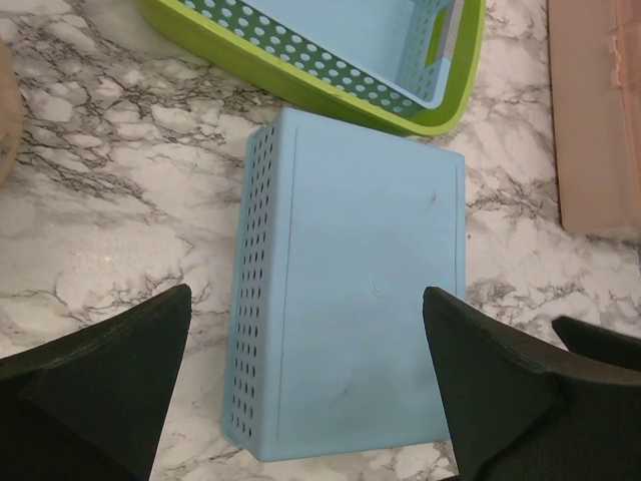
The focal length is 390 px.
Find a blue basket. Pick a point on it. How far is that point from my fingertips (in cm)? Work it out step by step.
Where the fingertips would meet: at (305, 295), depth ≈ 14.9 cm
Blue basket: at (353, 224), depth ≈ 32.2 cm
Forward = object depth − fingertip depth = 32.2 − 14.9 = 17.3 cm
Right of the fingertips ≈ 3.1 cm
Down from the fingertips ≈ -3.6 cm
Distance = √(forward² + right² + down²) = √(17.3² + 3.1² + (-3.6)²) = 17.9 cm
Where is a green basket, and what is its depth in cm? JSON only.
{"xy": [181, 24], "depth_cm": 31.6}
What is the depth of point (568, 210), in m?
0.550
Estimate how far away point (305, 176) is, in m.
0.311
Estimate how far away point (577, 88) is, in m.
0.544
